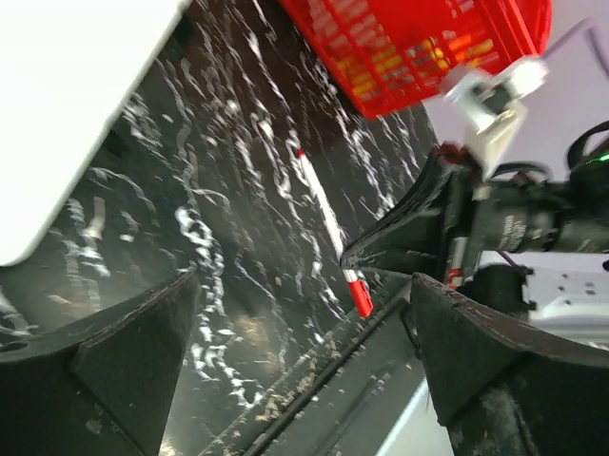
Q: How much distance separates the camera from the marker at (360,294)? Reply in plain English.
A: In camera coordinates, the marker at (360,294) has a depth of 13.1 in.
Q: What lateral offset do the fingertips have to make up to be aligned with the marker at (360,294)? Reply in plain English.
A: Centering the tool tip on the marker at (360,294) calls for a sideways translation of 2.0 in to the right.
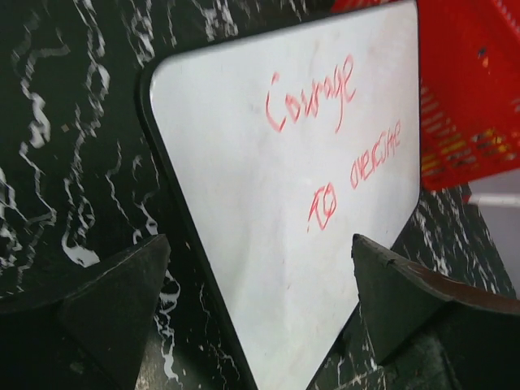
Q: How much distance separates the camera from the whiteboard at (286,127)? Reply in plain English.
A: In camera coordinates, the whiteboard at (286,127) has a depth of 8.5 in.
Q: What lateral offset do the fingertips have to make up to be aligned with the whiteboard at (286,127)? Reply in plain English.
A: Centering the tool tip on the whiteboard at (286,127) calls for a sideways translation of 0.7 in to the right.
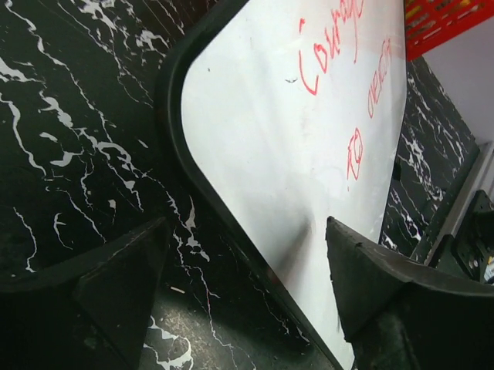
Q: How much distance separates the camera from the whiteboard at (294,95)? Reply in plain English.
A: In camera coordinates, the whiteboard at (294,95) has a depth of 5.5 in.
Q: What lateral offset do the fingertips have to make up to be aligned with the whiteboard at (294,95)? Reply in plain English.
A: Centering the tool tip on the whiteboard at (294,95) calls for a sideways translation of 0.9 in to the right.
